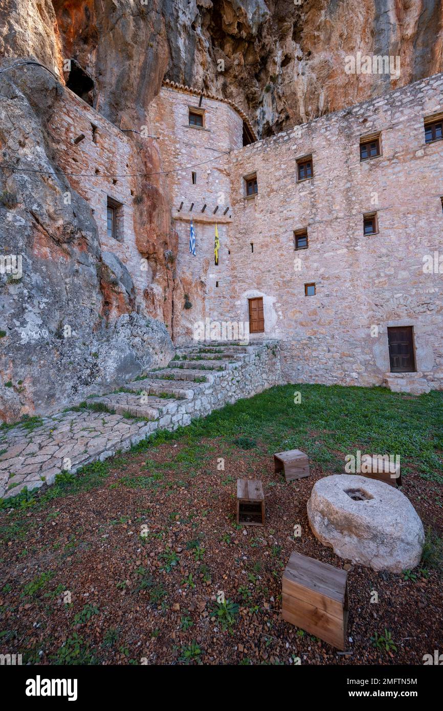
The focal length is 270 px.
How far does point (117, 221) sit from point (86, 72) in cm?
578

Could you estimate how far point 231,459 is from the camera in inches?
198

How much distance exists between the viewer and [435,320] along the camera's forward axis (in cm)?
1012

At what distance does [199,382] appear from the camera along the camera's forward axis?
25.2 feet

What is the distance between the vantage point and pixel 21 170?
6.86 m

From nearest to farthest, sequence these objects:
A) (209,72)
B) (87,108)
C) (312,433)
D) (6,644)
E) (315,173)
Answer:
(6,644) → (312,433) → (87,108) → (315,173) → (209,72)

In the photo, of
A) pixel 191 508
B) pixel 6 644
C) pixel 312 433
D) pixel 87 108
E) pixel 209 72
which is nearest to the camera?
pixel 6 644

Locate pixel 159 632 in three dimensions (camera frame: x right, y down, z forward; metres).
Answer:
(-0.50, 2.23, 2.18)

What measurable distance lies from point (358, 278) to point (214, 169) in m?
9.41

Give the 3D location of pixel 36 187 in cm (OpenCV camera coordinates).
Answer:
(-481, -435, 703)

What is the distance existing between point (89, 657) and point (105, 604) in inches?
15.4

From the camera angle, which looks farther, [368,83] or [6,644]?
[368,83]

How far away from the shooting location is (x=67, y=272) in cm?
735

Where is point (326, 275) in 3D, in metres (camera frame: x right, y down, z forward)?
(4.67, -3.54, 12.03)

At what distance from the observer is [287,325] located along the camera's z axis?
13.0 meters

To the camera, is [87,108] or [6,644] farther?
[87,108]

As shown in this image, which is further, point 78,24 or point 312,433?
point 78,24

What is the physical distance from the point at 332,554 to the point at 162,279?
441 inches

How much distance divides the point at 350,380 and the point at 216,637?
1092 cm

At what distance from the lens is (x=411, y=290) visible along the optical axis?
10.5 metres

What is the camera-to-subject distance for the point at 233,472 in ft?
15.0

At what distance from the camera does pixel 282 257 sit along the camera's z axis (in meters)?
13.1

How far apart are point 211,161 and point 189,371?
39.8ft
